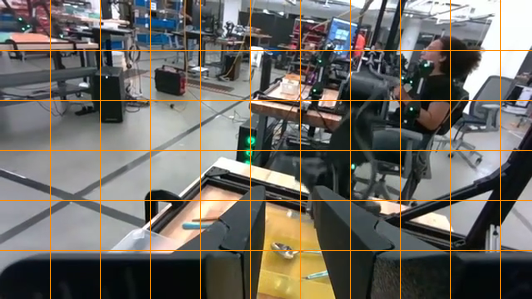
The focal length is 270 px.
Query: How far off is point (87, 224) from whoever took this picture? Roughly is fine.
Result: 1.7 m
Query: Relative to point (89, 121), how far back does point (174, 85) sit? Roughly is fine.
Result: 1.3 m
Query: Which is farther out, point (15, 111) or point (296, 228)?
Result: point (15, 111)
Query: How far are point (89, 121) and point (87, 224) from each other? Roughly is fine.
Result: 2.0 m
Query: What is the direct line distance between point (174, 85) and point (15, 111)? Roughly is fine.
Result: 2.1 m
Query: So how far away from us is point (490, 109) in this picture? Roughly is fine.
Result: 3.4 m
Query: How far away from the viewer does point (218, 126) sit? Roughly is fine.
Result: 3.6 m
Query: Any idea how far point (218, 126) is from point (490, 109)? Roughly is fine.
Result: 3.5 m
